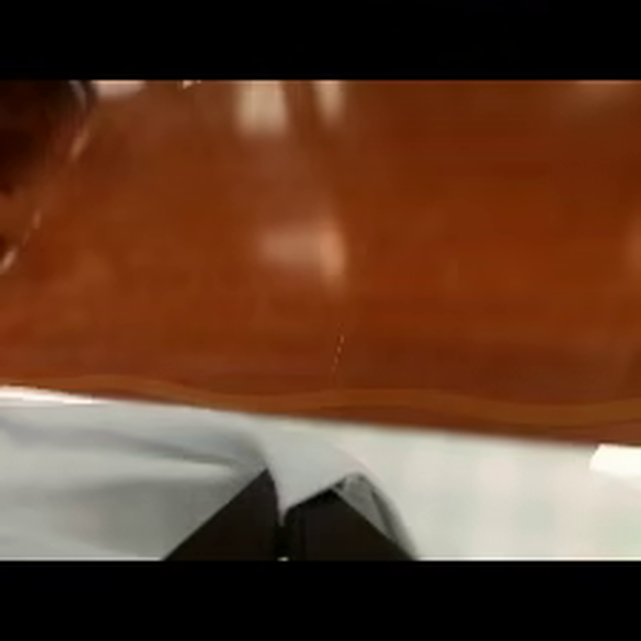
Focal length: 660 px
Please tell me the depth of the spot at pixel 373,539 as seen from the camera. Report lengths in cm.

approximately 14 cm

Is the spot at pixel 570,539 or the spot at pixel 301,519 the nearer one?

the spot at pixel 301,519

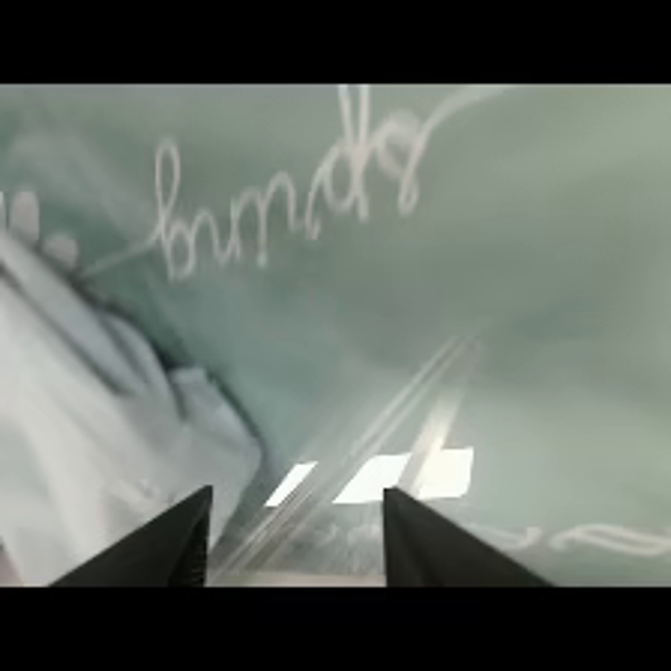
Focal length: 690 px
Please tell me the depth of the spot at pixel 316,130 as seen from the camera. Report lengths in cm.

approximately 17 cm

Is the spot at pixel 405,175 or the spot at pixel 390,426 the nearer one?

the spot at pixel 405,175

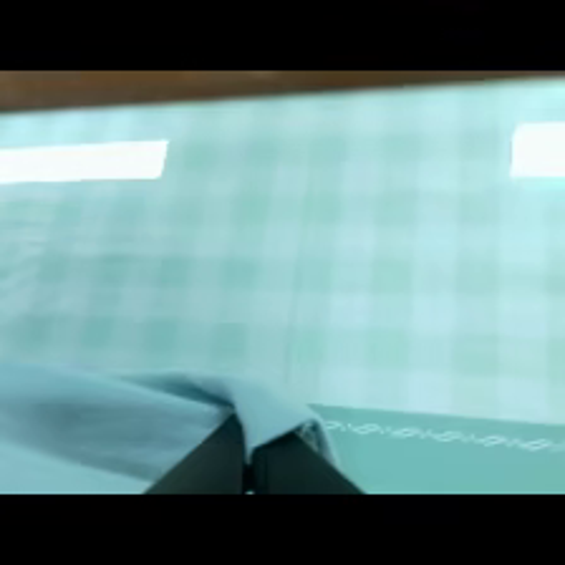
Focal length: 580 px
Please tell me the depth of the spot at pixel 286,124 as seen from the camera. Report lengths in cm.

approximately 68 cm

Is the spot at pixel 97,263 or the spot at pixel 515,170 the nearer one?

the spot at pixel 515,170

